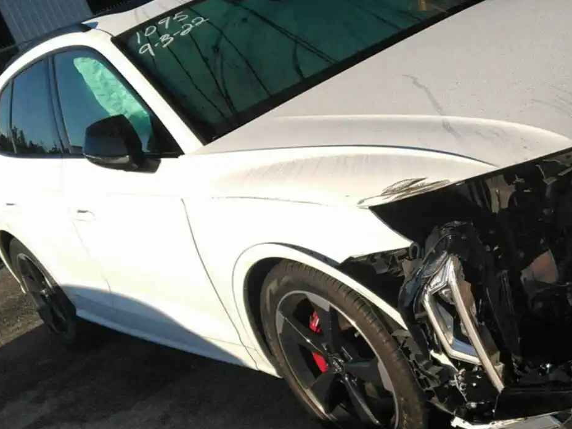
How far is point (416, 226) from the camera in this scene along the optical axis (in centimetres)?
273

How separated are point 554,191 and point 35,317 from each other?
5183 mm

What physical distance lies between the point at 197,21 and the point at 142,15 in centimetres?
27

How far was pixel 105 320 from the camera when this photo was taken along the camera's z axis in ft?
16.6

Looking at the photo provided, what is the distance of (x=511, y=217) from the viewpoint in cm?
277

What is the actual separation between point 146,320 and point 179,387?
1.65 ft

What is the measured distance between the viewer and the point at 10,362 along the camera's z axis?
624 cm

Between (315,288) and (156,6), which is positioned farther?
(156,6)

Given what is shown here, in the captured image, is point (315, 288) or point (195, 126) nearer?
point (315, 288)

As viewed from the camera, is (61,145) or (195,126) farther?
(61,145)

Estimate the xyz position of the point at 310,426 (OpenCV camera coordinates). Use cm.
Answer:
(11, 95, 385)

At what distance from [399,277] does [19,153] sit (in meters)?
3.10

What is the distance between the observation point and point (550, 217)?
2799 mm

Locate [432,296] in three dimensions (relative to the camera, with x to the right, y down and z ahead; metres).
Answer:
(0.45, 0.25, 2.65)

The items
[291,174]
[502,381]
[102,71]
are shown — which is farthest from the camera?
[102,71]

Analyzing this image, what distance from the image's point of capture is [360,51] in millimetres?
3945

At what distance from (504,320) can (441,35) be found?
5.47 ft

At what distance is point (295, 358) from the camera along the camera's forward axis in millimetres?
3426

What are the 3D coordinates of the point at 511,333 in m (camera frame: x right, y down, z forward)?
(0.70, 0.37, 2.65)

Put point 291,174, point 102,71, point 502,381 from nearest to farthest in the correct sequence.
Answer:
point 502,381 → point 291,174 → point 102,71

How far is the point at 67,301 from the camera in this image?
554cm

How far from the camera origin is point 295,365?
3.44m

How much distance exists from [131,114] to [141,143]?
19cm
